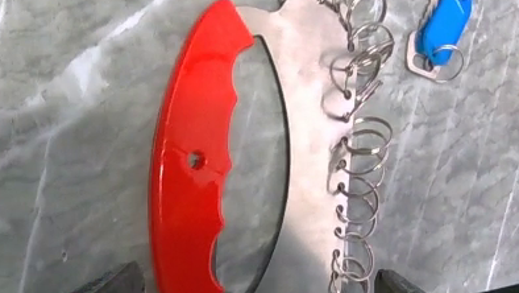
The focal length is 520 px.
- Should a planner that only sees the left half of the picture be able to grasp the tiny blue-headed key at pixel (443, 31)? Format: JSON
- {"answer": "no"}
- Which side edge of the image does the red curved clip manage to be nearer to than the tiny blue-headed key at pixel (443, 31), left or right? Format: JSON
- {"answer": "left"}
